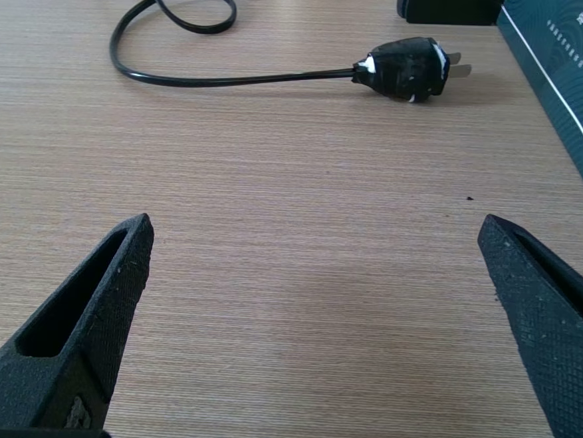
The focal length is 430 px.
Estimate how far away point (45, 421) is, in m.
0.063
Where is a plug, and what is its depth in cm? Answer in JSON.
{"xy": [403, 68], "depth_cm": 21.5}
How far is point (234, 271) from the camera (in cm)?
16.2
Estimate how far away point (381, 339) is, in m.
0.143
